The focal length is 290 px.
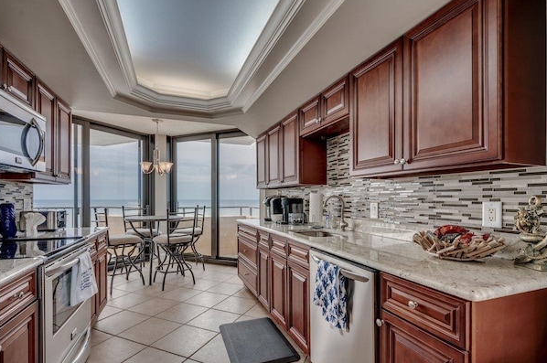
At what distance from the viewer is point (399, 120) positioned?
5.60 ft

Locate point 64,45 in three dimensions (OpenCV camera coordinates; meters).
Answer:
(-1.35, -0.88, 1.88)

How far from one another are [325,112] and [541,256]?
171cm

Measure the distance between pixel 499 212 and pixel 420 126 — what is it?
559 mm

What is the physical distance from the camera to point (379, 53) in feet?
6.09

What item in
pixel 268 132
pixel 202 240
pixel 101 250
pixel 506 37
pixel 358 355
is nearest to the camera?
pixel 506 37

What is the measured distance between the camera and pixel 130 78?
2.68 m

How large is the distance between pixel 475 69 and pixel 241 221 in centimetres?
285

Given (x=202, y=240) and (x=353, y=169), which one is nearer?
(x=353, y=169)

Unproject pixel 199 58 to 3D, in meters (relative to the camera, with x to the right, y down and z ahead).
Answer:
(-0.69, -1.15, 2.77)

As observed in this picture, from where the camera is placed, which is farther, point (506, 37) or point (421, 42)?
point (421, 42)

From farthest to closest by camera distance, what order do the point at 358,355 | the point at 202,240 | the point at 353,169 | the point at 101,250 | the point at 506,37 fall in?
1. the point at 202,240
2. the point at 101,250
3. the point at 353,169
4. the point at 358,355
5. the point at 506,37

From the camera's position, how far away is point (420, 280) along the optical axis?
3.71 ft

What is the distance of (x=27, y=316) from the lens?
1337mm

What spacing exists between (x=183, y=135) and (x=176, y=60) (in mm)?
2660

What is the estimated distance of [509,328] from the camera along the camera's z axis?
1.04 meters

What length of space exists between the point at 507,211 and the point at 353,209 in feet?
4.14

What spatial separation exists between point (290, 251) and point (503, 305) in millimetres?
1455

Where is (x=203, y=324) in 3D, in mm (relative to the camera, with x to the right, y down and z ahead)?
(-641, 1306, 2671)

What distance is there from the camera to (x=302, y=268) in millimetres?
2101

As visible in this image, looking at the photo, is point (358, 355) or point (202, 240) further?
point (202, 240)

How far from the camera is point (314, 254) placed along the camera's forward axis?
190 centimetres

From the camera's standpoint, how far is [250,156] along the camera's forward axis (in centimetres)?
506
